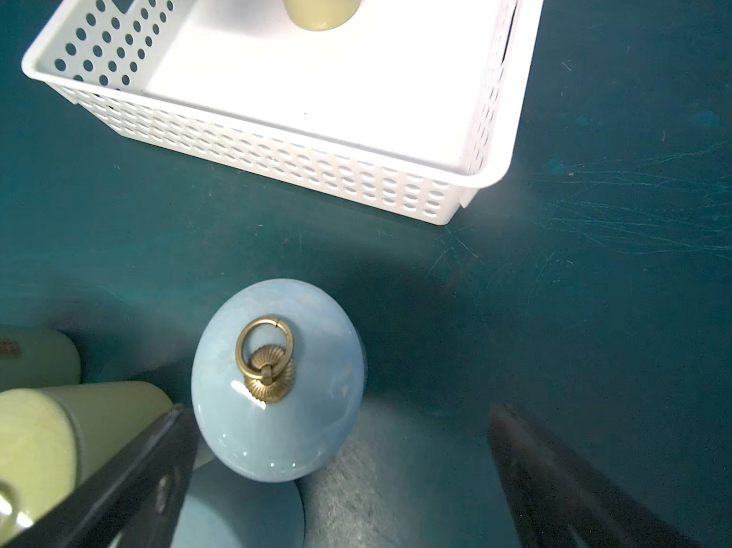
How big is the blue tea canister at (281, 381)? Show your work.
True size ≈ 8.1 cm
Edge pixels: (194, 362), (361, 399)
Size in the image = √((361 - 194)² + (399 - 362)²) = 171 px
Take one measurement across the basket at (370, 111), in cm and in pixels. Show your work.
True size ≈ 32.9 cm
Edge pixels: (72, 102), (522, 102)
Size in the image = 522 - 72 = 450 px
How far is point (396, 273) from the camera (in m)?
0.24
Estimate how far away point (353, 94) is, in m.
0.29
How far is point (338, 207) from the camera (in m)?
0.26
